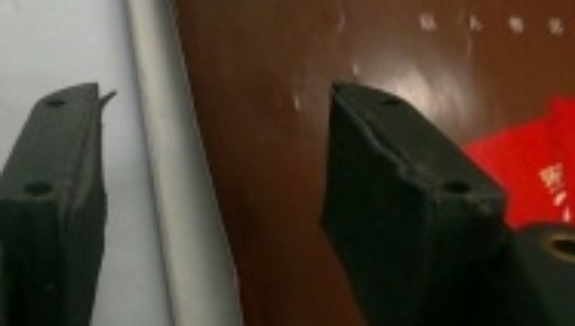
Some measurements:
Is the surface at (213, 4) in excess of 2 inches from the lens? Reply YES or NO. YES
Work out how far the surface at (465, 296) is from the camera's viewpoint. 3.1 inches
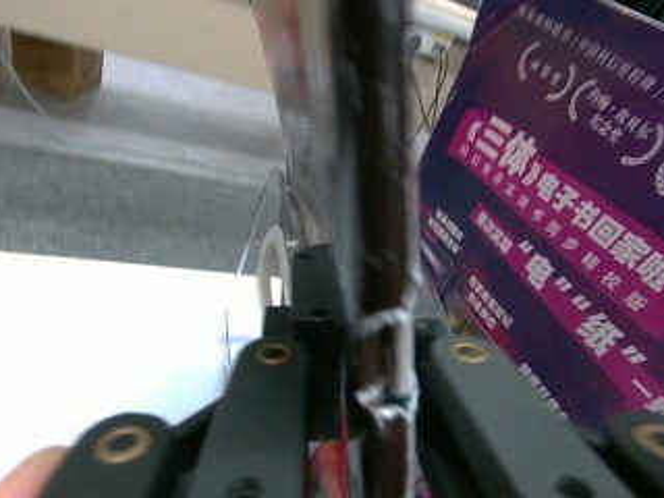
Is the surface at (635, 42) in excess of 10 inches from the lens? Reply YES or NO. NO
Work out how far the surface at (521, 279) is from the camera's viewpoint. 7.0 inches
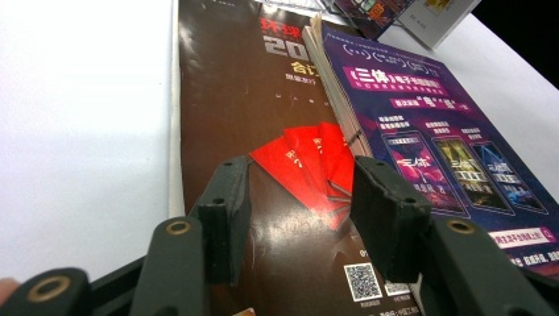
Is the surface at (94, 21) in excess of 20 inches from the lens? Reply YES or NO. NO
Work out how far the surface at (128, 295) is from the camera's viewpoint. 2.4 inches
